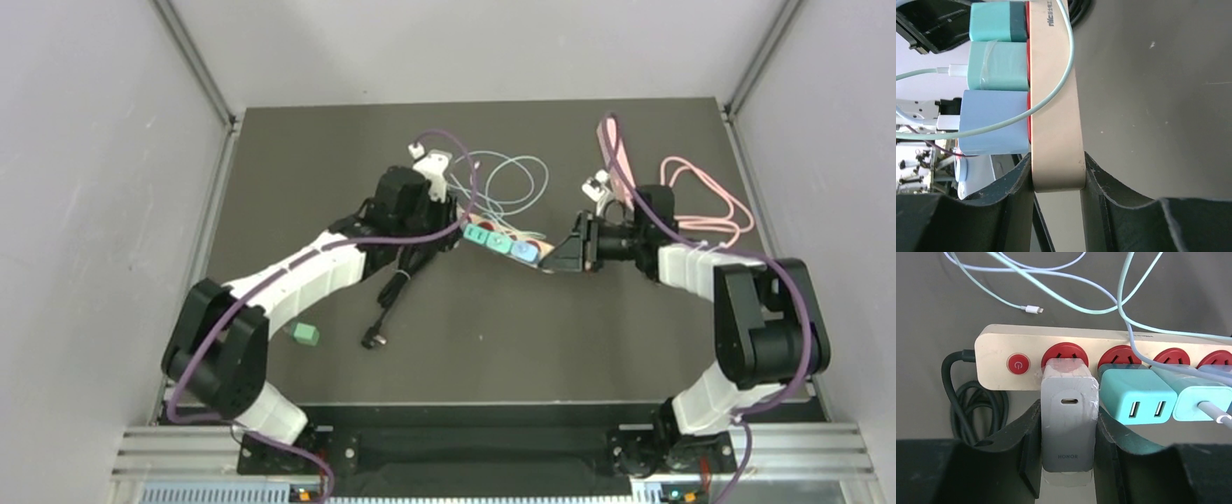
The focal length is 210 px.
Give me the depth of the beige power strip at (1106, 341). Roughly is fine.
Roughly 6 in.

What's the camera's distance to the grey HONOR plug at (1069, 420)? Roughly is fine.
Roughly 4 in.

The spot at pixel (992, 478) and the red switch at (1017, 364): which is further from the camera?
The red switch at (1017, 364).

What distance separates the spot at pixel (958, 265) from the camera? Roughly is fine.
Roughly 10 in.

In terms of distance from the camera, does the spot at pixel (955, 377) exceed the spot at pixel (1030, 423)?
Yes.

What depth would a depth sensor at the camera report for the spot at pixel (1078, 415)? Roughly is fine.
Roughly 4 in.

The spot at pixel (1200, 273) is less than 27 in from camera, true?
Yes.

